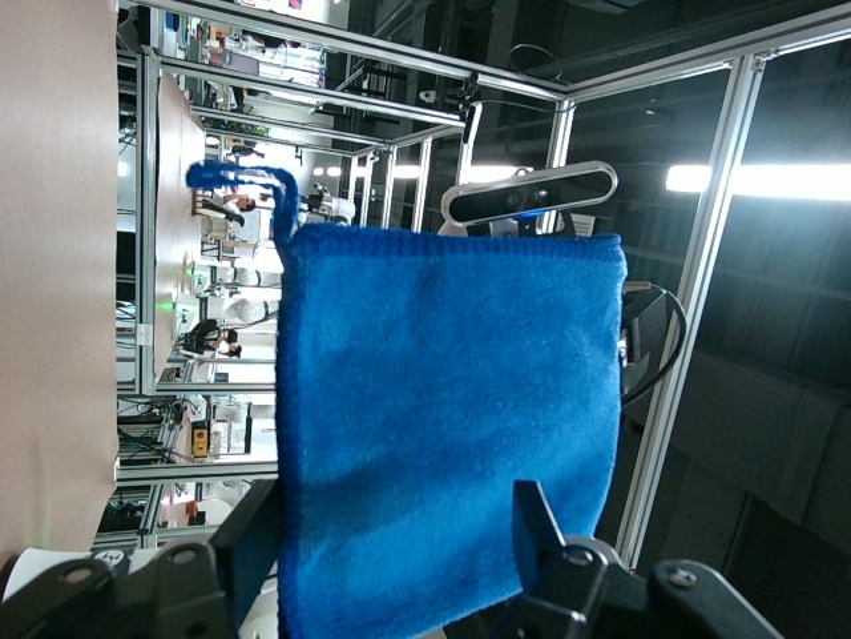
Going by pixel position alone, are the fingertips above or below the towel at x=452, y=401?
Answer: below
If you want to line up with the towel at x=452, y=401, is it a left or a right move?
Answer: right
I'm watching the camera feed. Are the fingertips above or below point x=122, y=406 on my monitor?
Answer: below
